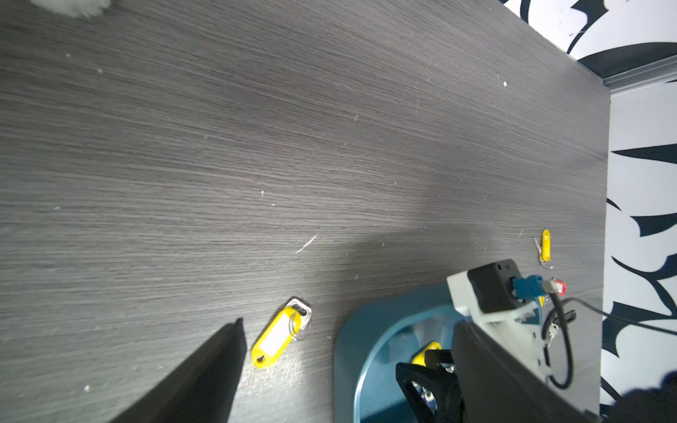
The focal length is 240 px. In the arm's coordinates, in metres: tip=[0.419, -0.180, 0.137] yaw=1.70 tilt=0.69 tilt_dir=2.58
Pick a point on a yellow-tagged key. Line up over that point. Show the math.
Yellow-tagged key: at (278, 335)
Spot straight below the gripper: (278, 274)
Offset right in the image ~ 0.000 m
Offset up in the image ~ -0.046 m
Image right, in the arm's axes = (cos(yaw), sin(yaw)) = (cos(1.70), sin(1.70)) = (-0.129, 0.992)
Image up, in the arm's axes = (-sin(yaw), cos(yaw)) = (-0.992, -0.129)
Move = offset right * image right + offset up * image up = 0.000 * (-0.129, 0.992) + (-0.046) * (-0.992, -0.129) = (0.046, 0.006) m
Target = tip + move = (0.419, -0.180) + (0.046, 0.006) = (0.465, -0.174) m
Length of the move = sqrt(0.046**2 + 0.006**2) = 0.046 m
Already lined up (within 0.02 m)? 0.046 >= 0.02, so no
